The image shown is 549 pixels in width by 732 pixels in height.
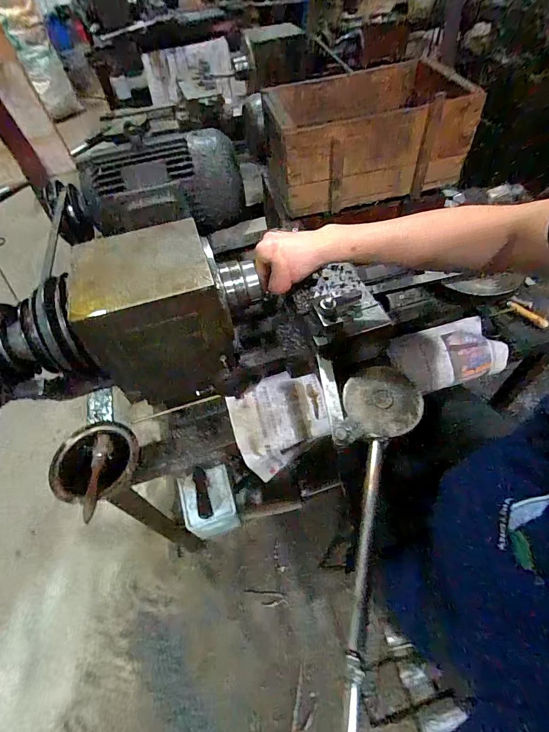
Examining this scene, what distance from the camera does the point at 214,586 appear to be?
112.1 cm

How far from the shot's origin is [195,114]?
3.867 ft

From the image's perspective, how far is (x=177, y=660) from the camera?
1.025 meters

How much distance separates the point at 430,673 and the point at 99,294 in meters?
0.699

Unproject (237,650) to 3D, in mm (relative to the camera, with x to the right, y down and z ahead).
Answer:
(-108, 839, 1037)

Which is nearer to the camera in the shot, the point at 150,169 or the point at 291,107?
the point at 150,169

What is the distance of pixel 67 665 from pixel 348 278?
1.333 meters

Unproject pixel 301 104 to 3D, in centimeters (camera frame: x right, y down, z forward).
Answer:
(5.8, -56.8, 76.4)

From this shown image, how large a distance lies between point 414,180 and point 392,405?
49.8 cm

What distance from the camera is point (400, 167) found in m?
0.671

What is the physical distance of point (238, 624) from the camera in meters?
1.064

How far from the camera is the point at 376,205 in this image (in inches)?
28.63

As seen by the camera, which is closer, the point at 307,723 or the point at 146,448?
the point at 146,448

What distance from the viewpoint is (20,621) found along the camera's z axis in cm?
108.6

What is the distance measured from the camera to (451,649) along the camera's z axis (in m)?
0.520

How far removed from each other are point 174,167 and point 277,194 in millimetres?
204

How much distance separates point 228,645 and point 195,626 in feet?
0.369

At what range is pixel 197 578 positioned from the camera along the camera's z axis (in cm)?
113.8

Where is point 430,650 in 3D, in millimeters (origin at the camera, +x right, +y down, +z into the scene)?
(235, 428, 529)

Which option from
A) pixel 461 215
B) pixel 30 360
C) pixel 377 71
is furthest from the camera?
pixel 377 71

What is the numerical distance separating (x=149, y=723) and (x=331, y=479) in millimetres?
812

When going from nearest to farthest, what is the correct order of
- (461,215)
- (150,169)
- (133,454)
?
(461,215) → (133,454) → (150,169)

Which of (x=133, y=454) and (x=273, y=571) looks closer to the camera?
(x=133, y=454)
